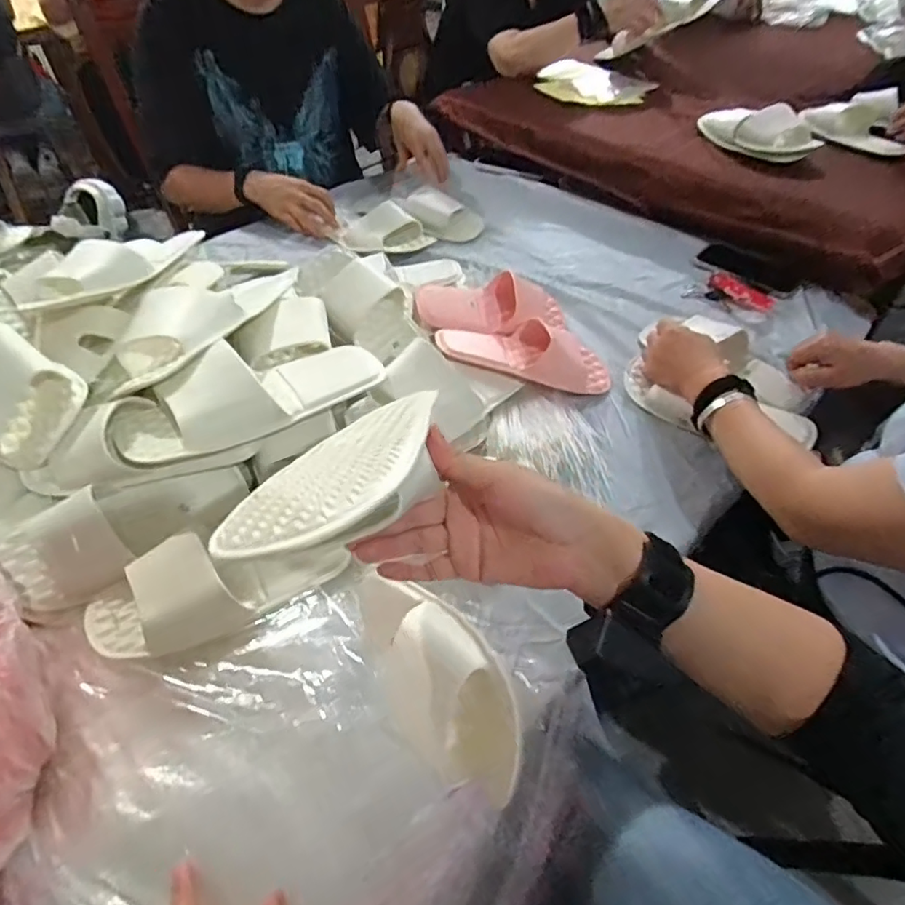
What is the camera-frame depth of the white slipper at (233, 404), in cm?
58.9
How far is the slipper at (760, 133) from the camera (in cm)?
93.8
